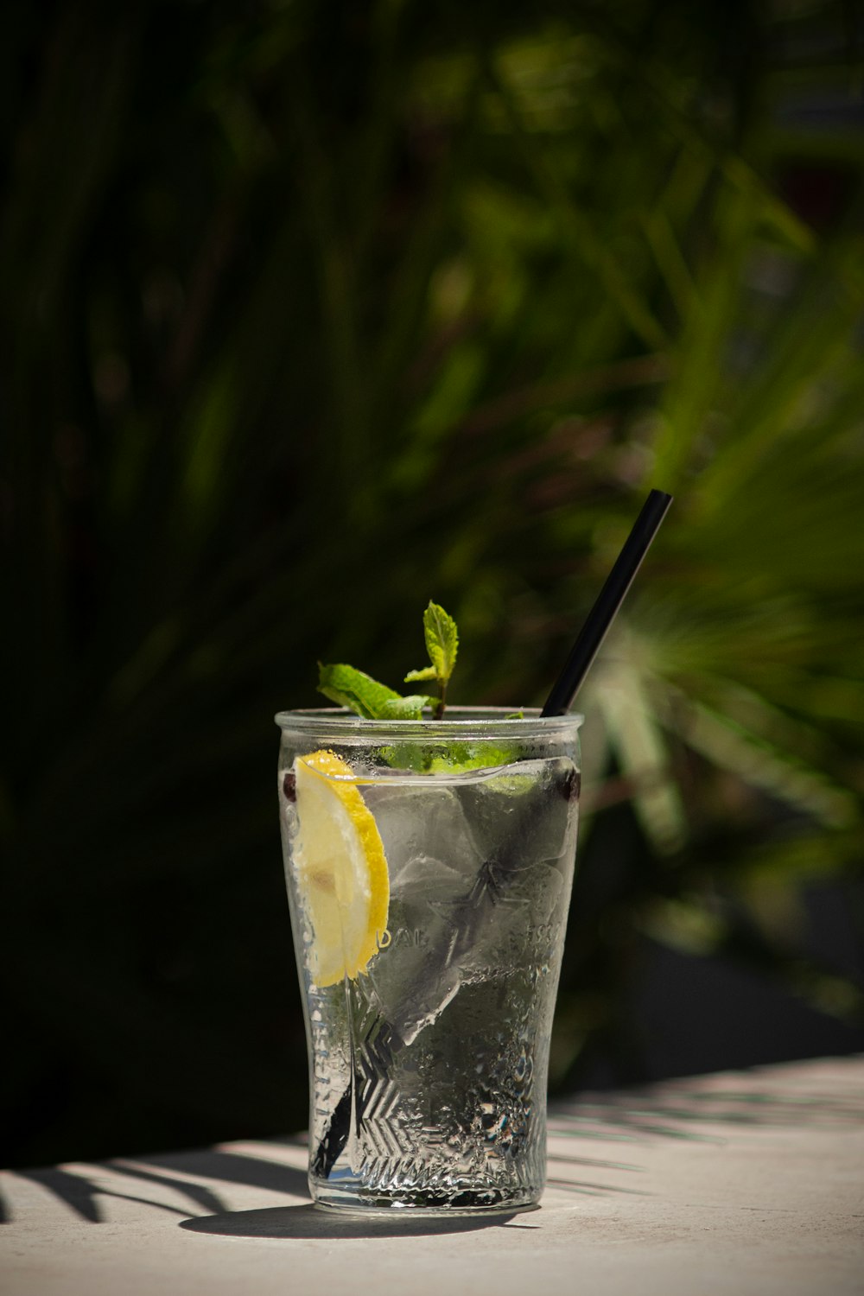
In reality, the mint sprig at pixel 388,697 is 35 mm wide.
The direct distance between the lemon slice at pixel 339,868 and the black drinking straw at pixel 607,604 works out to 104 mm.
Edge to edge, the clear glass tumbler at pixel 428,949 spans 69 mm.
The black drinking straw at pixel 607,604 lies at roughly 661 mm from the camera.
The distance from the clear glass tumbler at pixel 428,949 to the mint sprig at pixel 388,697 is 69 mm.
